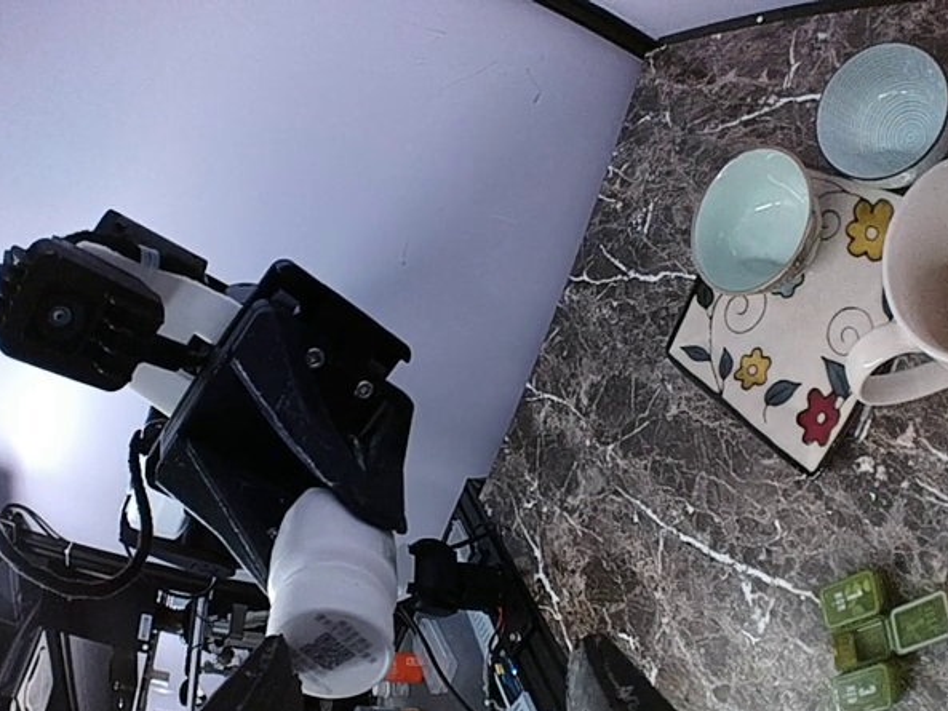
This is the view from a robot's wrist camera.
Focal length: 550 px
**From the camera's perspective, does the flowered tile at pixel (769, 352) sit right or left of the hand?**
Right.

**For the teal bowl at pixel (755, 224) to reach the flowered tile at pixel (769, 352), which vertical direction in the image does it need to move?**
Down.

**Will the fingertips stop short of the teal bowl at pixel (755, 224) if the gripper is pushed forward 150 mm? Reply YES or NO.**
YES.

